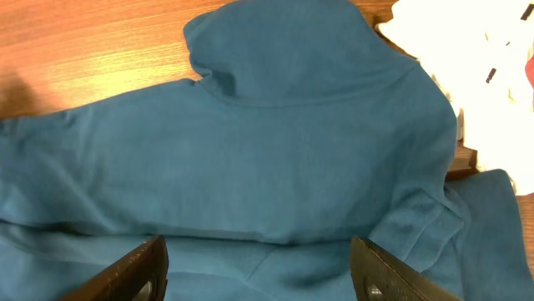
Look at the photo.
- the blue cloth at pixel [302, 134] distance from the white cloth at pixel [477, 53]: 178 mm
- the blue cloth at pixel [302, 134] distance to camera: 299 mm
